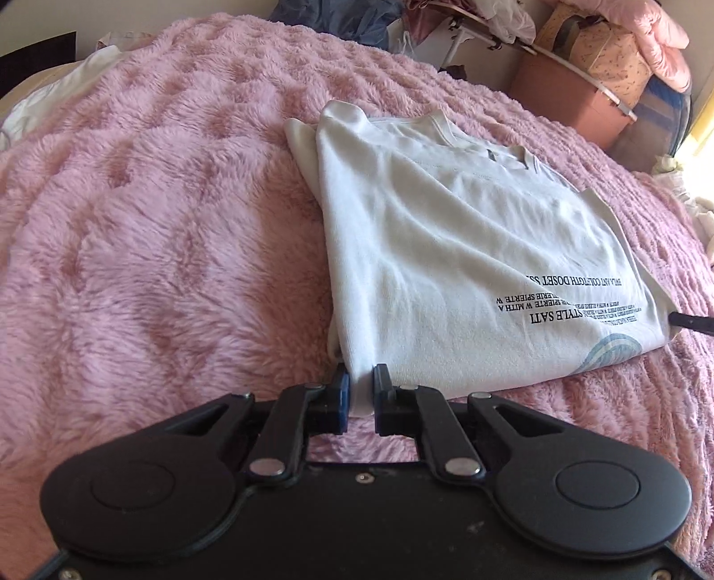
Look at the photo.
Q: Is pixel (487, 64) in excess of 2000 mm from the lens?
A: No.
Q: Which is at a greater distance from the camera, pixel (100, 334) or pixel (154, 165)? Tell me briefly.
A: Pixel (154, 165).
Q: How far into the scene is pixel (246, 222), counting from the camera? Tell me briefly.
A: Looks like 192 mm.
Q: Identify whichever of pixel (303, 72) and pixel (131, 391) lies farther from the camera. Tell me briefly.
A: Pixel (303, 72) lies farther out.
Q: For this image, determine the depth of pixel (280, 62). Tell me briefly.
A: Roughly 377 mm from the viewpoint.
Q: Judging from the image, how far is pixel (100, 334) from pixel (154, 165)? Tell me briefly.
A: Roughly 131 mm.
